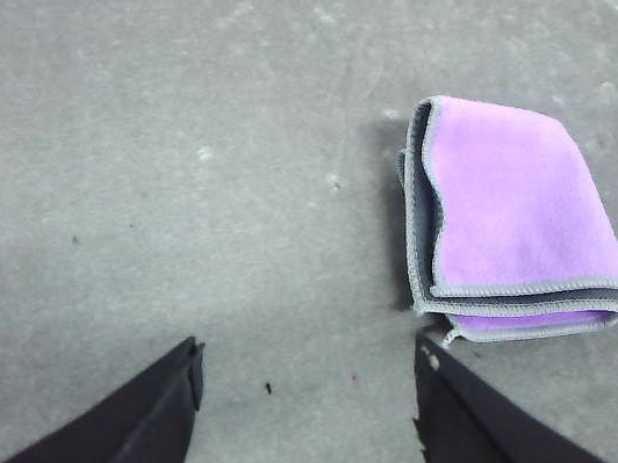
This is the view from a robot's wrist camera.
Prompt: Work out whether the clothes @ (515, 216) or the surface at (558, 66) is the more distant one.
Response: The surface at (558, 66) is further.

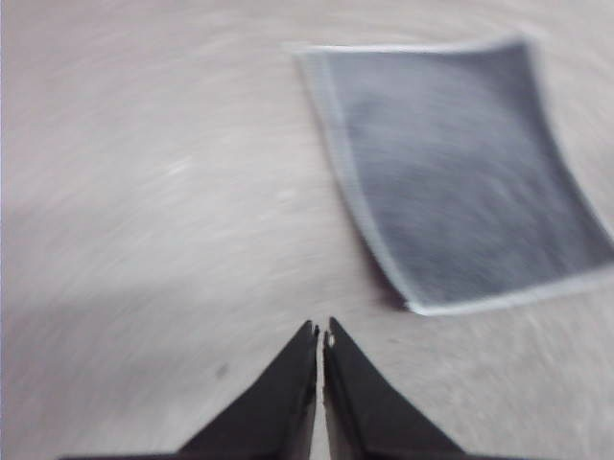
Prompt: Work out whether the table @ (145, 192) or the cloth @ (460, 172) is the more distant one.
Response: The cloth is further.

